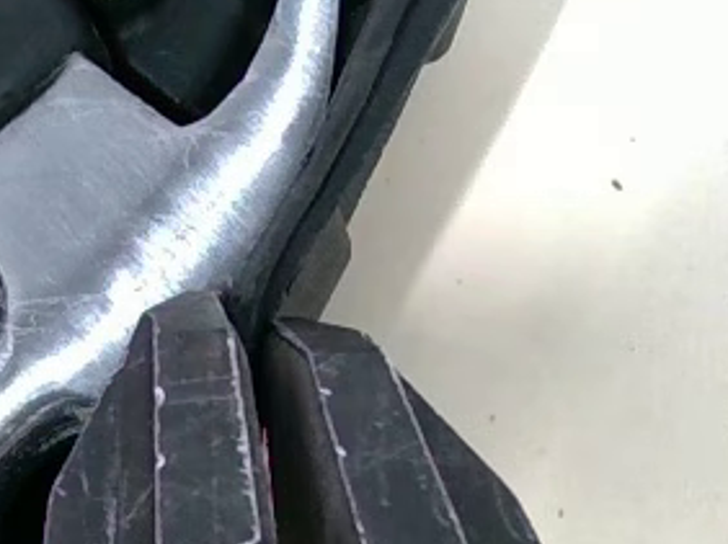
Prompt: Which is further into the scene, point (610, 228) or the hammer located at (112, 248)?
Response: Point (610, 228).

Prompt: Is point (610, 300) or point (189, 534) the nearer one?
Response: Point (189, 534).

Prompt: I want to know how far point (89, 60) is from the camera. (in centimeters)
Response: Roughly 12.1 centimeters.

